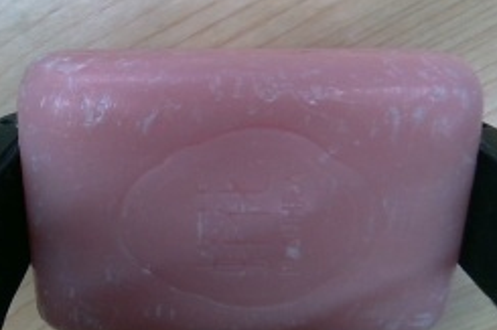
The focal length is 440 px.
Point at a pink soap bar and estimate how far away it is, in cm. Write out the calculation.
Pixel: (250, 175)
Edges: (27, 194), (467, 194)
Apparent size = 467 - 27 = 440 px
Actual size ≈ 7.5 cm
Distance = focal length · actual size / apparent size = 440 · 7.5 / 440 = 7.5 cm
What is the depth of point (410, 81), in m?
0.067
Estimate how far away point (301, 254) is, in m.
0.074
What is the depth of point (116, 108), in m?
0.068
